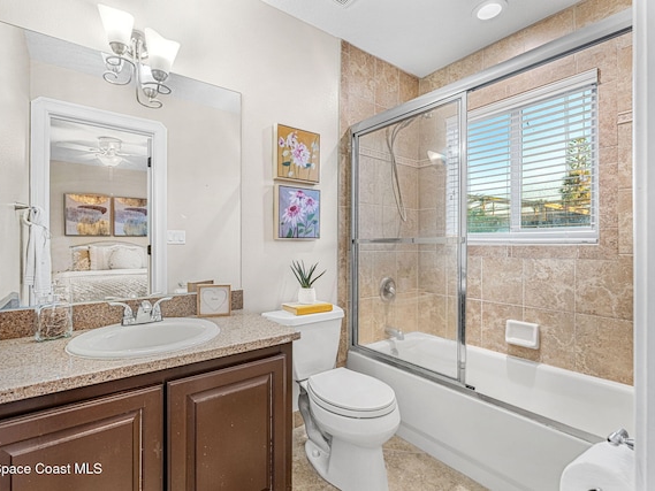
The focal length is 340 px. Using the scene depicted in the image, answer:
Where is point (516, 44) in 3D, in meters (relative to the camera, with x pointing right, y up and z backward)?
(1.21, 1.30, -2.24)

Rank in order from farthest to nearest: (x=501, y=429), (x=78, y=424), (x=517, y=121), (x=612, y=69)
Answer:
(x=517, y=121) → (x=612, y=69) → (x=501, y=429) → (x=78, y=424)

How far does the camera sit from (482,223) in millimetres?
2425

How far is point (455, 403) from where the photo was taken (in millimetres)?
1758

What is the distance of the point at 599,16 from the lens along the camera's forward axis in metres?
1.90

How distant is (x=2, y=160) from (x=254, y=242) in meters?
1.12

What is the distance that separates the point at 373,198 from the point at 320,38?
1.10 m

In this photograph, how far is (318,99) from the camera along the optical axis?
224 cm

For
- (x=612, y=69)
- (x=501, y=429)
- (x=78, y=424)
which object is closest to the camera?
(x=78, y=424)

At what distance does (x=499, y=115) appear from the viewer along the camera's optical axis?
7.72 ft

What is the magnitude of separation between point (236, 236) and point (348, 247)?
864 mm

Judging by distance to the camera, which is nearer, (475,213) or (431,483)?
(431,483)

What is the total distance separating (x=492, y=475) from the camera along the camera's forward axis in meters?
1.61

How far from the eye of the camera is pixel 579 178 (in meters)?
2.00

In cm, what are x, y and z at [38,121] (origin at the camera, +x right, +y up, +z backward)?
(-116, 50, -132)

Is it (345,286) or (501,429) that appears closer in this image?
(501,429)

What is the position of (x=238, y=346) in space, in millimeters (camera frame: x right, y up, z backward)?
(-325, -370, -1230)

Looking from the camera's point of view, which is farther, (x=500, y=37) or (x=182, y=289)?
(x=500, y=37)

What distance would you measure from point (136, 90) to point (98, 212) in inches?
23.6

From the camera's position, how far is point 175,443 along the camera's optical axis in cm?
107

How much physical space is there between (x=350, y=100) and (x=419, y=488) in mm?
2326

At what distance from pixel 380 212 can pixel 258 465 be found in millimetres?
1617

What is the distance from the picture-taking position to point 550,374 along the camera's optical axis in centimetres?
201
